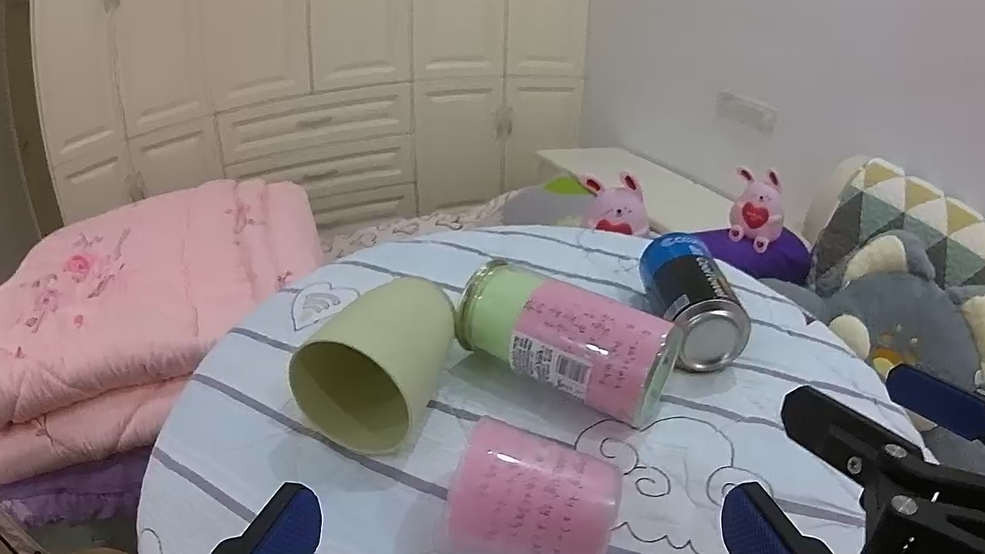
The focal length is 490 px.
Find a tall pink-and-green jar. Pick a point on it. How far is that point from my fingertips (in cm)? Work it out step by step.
Where the fingertips would meet: at (517, 474), depth ≈ 13.1 cm
Tall pink-and-green jar: at (569, 341), depth ≈ 27.5 cm
Forward = object depth − fingertip depth = 27.5 − 13.1 = 14.4 cm
Right of the fingertips ≈ 2.9 cm
Down from the fingertips ≈ -3.8 cm
Straight-line distance = √(forward² + right² + down²) = √(14.4² + 2.9² + (-3.8)²) = 15.2 cm
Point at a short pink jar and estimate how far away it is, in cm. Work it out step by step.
Location: (533, 508)
Edge pixels: (453, 477), (610, 535)
Size in the image = √((610 − 453)² + (535 − 477)²) = 167 px
True size ≈ 6.7 cm
Distance from the camera = focal length × true size ÷ size in the image = 490 × 6.7 ÷ 167 = 19.7 cm
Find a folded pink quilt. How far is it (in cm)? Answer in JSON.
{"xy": [105, 318], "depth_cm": 61.7}
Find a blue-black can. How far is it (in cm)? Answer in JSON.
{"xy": [696, 302], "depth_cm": 30.7}
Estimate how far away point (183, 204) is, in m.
1.054
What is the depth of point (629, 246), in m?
0.496
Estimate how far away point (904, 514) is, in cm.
7.4
